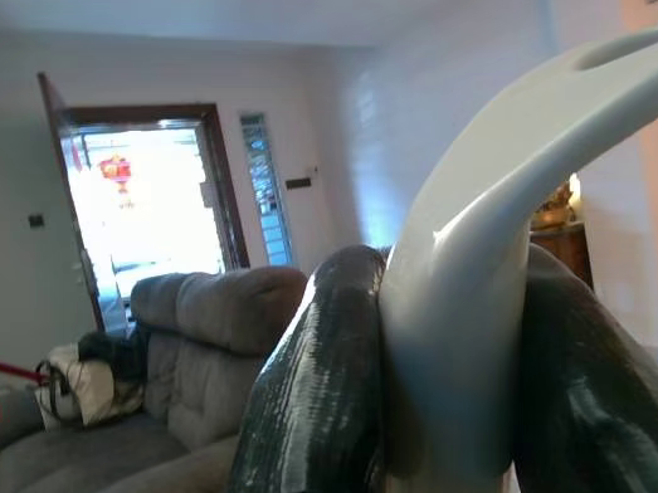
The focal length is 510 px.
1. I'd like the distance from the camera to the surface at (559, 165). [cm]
5.7
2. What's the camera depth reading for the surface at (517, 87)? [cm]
7.1
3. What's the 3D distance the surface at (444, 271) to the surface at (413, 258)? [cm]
0.6
